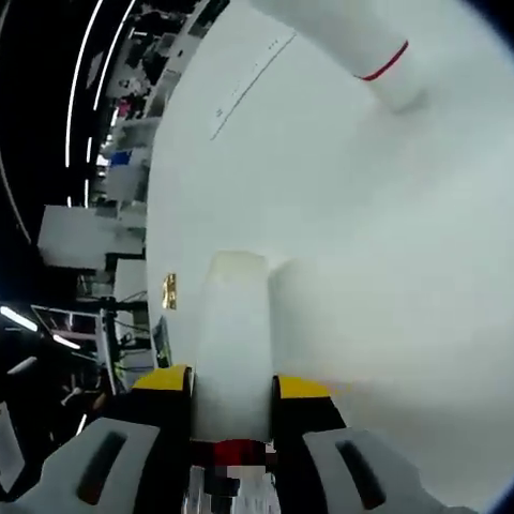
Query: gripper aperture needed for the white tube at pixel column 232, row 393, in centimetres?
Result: Around 3.5 cm.
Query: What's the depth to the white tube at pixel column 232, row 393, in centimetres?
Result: Around 8.7 cm.
